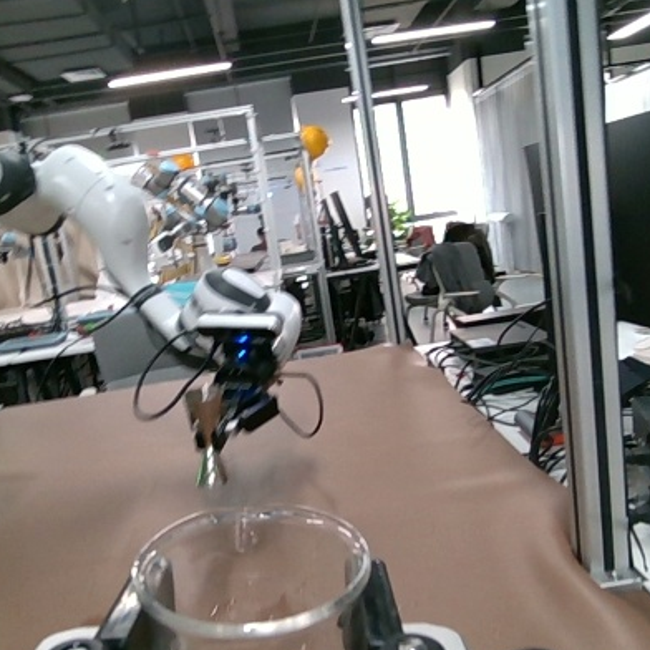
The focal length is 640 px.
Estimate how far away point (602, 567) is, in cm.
59.4
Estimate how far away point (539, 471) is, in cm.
84.1
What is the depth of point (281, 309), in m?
0.971
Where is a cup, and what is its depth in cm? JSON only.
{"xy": [251, 592], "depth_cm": 15.7}
